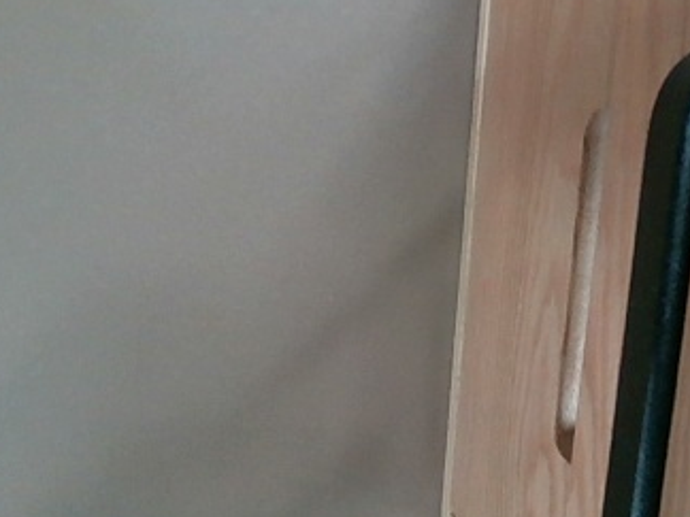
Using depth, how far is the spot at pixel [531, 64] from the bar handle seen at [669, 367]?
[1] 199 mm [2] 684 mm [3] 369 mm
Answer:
1
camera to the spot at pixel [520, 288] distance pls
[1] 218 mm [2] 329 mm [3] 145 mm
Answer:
2
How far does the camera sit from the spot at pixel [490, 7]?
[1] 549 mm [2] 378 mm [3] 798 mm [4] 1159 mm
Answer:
2
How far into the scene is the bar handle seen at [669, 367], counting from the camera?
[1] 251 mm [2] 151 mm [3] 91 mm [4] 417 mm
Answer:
2
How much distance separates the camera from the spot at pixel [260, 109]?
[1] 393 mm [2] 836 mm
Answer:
1
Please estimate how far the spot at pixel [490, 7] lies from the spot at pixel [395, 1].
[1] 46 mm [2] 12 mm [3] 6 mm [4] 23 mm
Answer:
1
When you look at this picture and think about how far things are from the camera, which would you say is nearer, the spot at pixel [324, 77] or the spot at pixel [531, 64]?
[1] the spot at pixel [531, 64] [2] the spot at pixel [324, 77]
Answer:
1
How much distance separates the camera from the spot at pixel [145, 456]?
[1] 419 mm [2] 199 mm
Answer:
1
